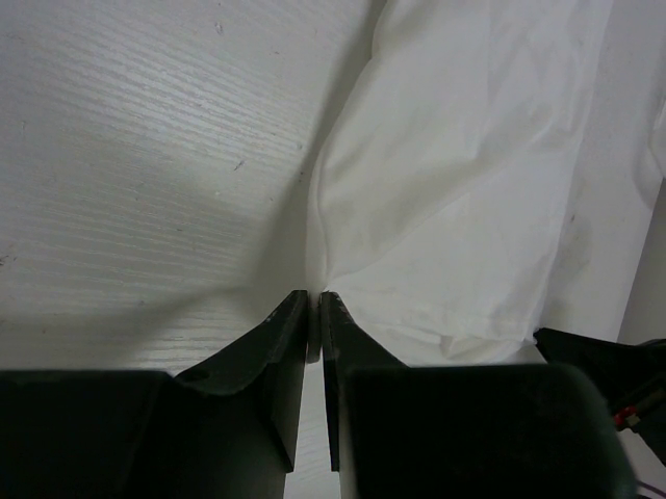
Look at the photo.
farthest of the spot at <562, 113> and the spot at <313, 47>:
The spot at <562, 113>.
the spot at <628, 121> z-depth:
457 mm.
distance the spot at <313, 47> to the spot at <562, 113>:
250 mm.
farther object (the spot at <201, 51> | the spot at <206, 300>):
The spot at <206, 300>.
dist the spot at <206, 300> to the spot at <179, 316>:
11 mm.
the spot at <405, 278> rearward offset from the spot at <179, 316>:
80 mm.
range the spot at <201, 51> to the spot at <628, 121>:
511 mm.
